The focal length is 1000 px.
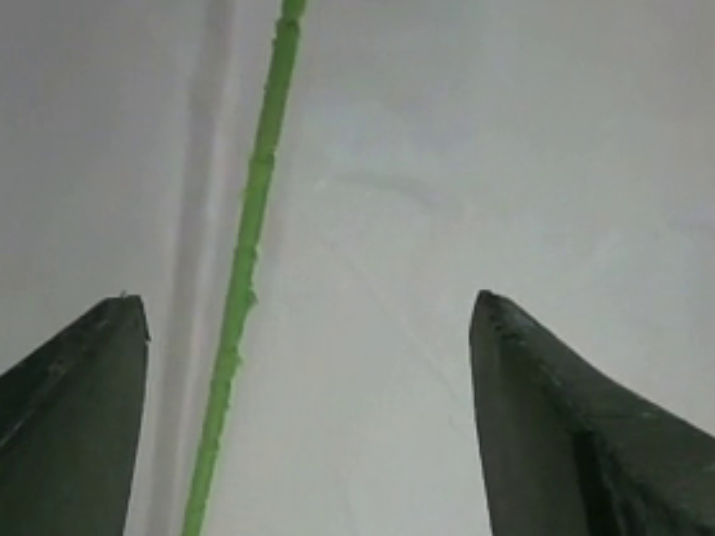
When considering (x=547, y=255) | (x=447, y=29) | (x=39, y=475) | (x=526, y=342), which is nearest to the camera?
(x=39, y=475)

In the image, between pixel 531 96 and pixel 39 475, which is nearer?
pixel 39 475

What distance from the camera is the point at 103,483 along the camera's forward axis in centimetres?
11.9

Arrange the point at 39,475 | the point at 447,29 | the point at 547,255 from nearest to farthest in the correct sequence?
the point at 39,475, the point at 447,29, the point at 547,255

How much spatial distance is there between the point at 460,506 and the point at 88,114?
0.149 meters

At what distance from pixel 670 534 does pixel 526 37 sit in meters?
0.158

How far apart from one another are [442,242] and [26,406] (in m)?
0.149

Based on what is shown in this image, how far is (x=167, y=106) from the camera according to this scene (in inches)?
8.23

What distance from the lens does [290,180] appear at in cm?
22.2

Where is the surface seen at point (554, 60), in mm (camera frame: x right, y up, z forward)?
(42, 45, 217)

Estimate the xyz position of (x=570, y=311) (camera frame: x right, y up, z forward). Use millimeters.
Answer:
(52, -10, 253)

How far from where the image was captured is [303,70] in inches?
8.25

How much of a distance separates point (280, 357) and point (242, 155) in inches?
2.19

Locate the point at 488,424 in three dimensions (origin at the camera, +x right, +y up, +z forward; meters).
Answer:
(0.017, -0.020, 0.136)

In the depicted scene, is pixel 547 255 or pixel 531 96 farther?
pixel 547 255

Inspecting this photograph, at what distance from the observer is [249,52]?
206mm

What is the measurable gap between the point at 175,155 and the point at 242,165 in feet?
0.048

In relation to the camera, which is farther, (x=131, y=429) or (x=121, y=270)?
(x=121, y=270)

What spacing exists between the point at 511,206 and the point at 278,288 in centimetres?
5.8

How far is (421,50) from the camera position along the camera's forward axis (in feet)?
0.693

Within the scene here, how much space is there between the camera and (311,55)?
0.208 meters

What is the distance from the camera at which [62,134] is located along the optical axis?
20.9 cm

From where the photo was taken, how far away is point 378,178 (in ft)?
0.739
